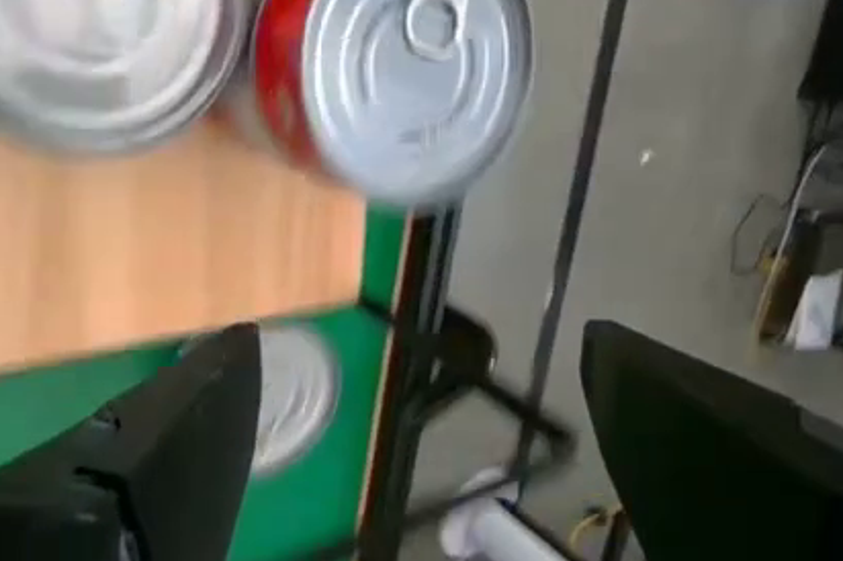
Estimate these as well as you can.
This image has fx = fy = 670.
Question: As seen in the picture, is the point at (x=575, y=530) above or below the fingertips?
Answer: Below.

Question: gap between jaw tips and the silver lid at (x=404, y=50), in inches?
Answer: Approximately 4.6 inches.

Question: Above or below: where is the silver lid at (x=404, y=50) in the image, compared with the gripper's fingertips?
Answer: Above.

